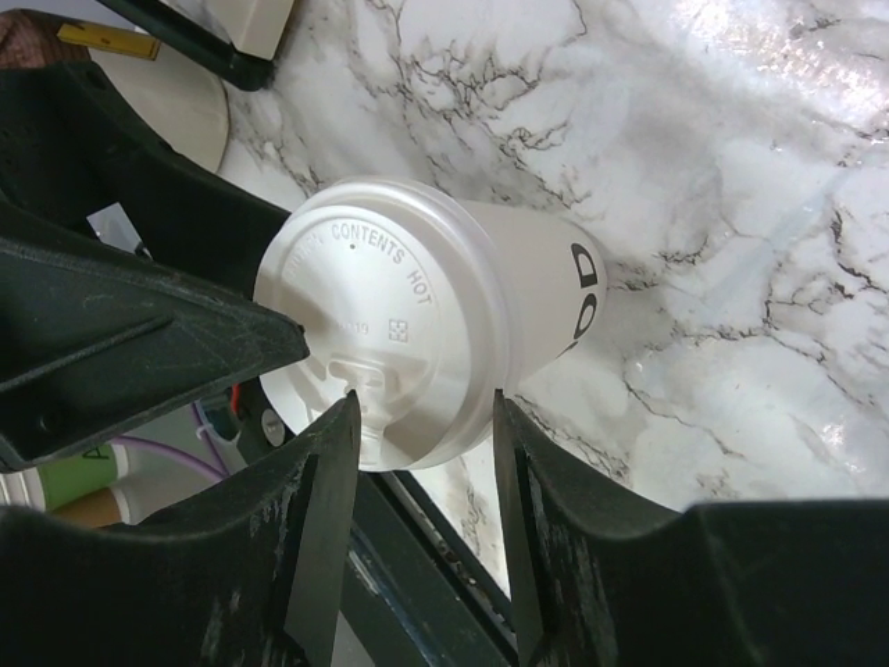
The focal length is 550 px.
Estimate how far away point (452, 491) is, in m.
0.321
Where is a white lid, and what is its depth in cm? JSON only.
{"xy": [381, 267], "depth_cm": 14.7}
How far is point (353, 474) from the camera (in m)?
0.137
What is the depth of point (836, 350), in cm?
18.5
